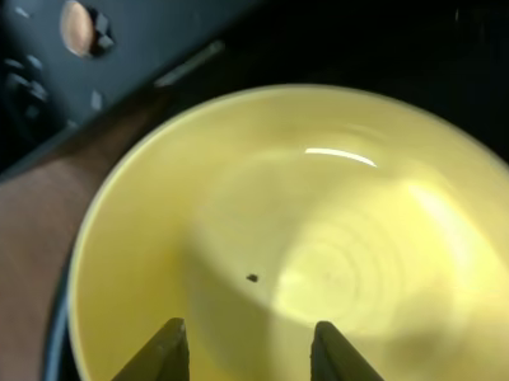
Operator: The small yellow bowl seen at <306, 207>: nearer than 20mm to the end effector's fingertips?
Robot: No.
